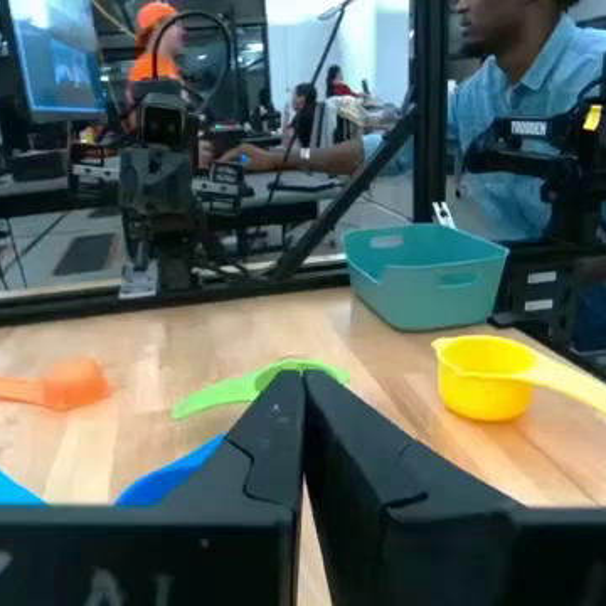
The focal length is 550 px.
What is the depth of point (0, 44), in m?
1.00
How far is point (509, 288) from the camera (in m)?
0.81
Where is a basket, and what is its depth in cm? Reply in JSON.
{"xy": [450, 292], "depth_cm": 58.4}
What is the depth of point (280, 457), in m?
0.07
